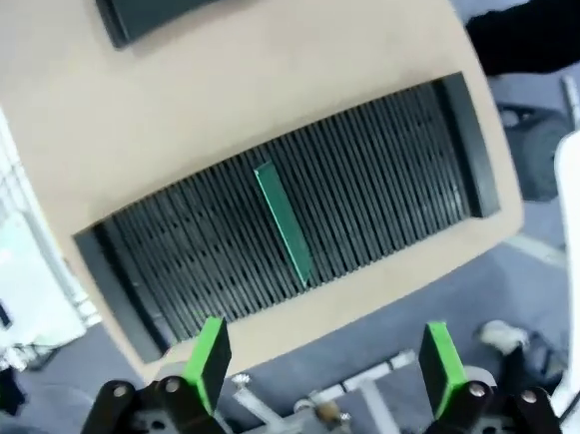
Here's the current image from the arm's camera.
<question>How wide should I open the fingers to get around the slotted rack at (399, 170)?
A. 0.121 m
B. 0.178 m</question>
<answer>B</answer>
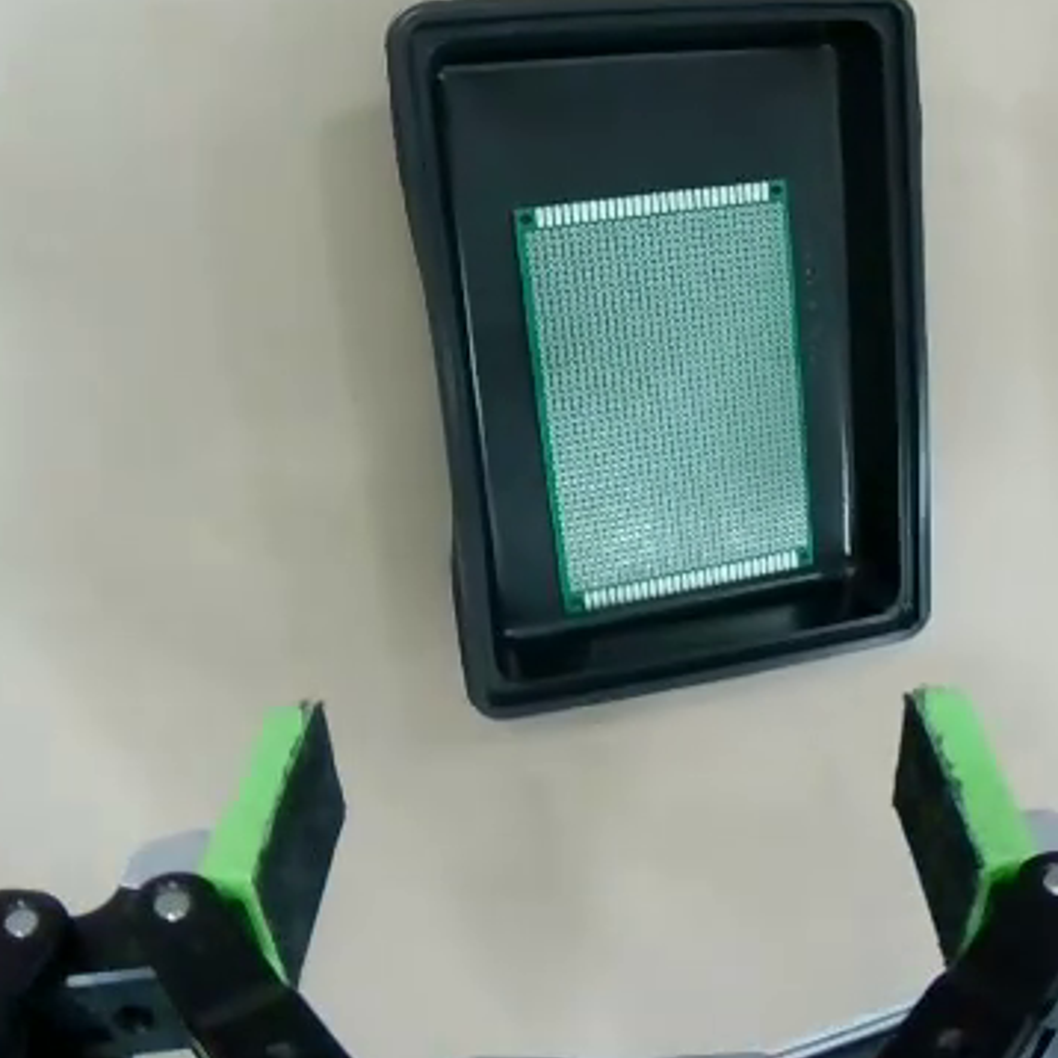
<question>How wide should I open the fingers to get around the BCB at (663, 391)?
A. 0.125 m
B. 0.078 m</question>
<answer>B</answer>
